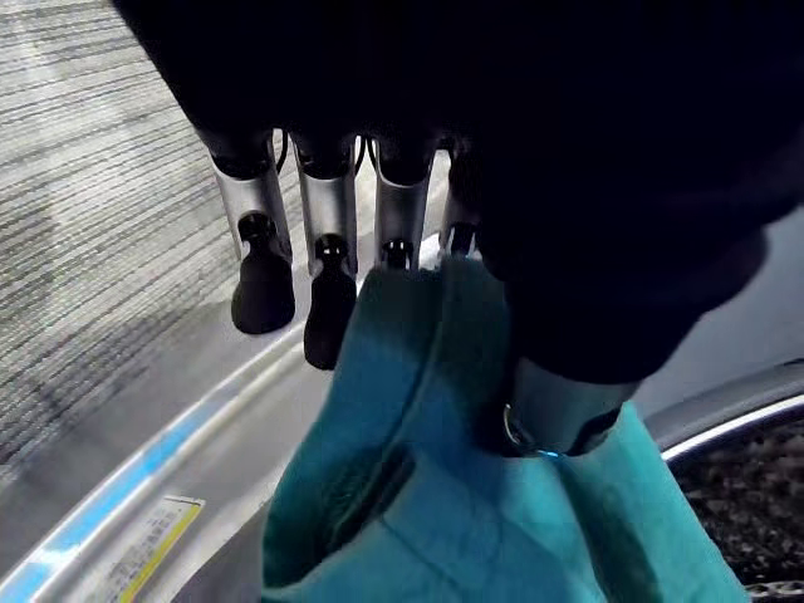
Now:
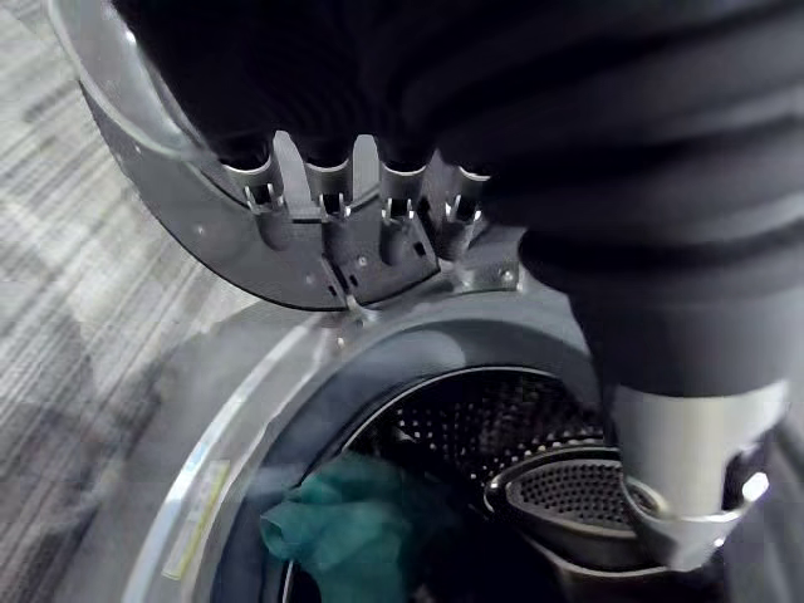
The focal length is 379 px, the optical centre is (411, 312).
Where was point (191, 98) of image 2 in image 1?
on the gripper
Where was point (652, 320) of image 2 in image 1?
on the gripper
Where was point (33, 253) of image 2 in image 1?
out of view
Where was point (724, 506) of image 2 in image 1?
on the gripper
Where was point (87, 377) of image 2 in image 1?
out of view
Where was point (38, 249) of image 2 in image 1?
out of view
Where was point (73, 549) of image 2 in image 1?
out of view
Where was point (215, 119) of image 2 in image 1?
on the gripper
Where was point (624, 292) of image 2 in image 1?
on the gripper
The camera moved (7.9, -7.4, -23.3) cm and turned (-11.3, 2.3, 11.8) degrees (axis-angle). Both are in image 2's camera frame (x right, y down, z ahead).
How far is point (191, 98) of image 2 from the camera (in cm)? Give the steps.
Same point in image 1: it moves with the camera, so can't triangulate
Depth ≈ 8.2 cm
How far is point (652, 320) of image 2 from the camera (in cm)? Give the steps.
Same point in image 1: it moves with the camera, so can't triangulate
Depth ≈ 5.2 cm
